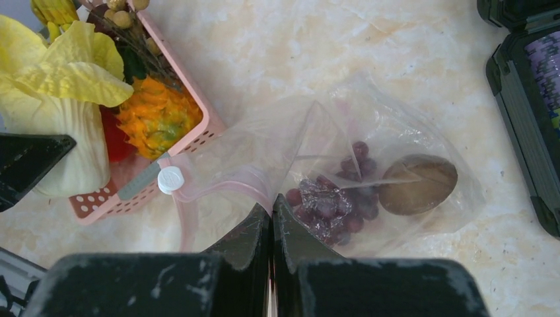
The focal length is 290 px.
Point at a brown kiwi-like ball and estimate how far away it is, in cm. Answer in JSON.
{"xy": [411, 197], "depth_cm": 31.5}
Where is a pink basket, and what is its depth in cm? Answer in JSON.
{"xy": [131, 188], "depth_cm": 32.6}
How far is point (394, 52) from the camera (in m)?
0.357
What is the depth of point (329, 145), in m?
0.357
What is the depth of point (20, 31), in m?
0.275
